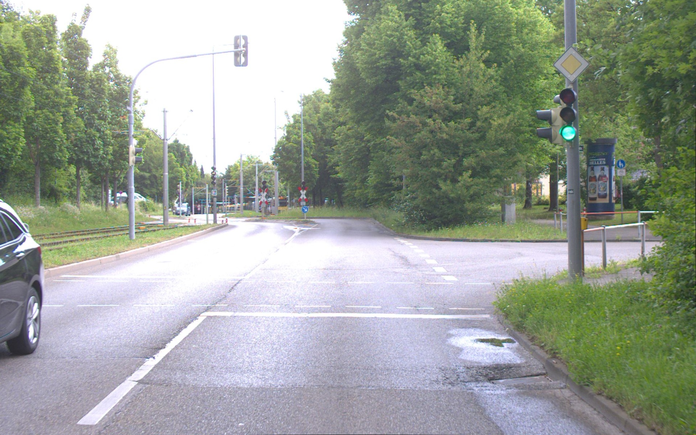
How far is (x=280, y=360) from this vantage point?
37.5ft

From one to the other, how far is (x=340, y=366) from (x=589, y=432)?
10.6 ft

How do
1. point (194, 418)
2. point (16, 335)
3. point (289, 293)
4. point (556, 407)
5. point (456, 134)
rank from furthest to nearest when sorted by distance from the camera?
point (456, 134) → point (289, 293) → point (16, 335) → point (556, 407) → point (194, 418)

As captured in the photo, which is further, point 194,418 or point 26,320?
point 26,320

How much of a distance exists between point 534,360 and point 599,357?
6.96 feet

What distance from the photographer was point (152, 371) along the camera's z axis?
10631 mm

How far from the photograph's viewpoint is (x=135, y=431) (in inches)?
318

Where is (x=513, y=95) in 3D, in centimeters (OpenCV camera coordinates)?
(722, -504, 5343)

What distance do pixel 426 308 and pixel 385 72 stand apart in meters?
39.2

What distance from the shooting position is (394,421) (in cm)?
859

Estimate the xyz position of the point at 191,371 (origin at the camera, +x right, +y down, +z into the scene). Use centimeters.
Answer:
(-132, 135, 1067)

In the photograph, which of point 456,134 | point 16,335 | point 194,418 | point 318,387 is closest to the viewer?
point 194,418

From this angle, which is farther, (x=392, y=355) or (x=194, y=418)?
(x=392, y=355)

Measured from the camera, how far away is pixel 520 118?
52.1 meters

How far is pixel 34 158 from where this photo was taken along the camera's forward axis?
217 ft

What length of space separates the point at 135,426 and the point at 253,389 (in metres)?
1.75

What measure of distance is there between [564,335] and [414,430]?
3.66 meters

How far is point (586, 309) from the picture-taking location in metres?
12.9

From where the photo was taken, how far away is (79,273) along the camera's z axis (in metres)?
24.1

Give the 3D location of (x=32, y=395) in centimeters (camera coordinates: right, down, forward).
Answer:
(-235, 136, 933)

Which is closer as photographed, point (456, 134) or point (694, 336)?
point (694, 336)

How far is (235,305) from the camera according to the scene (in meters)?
17.3

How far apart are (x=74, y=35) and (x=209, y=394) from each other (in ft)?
228
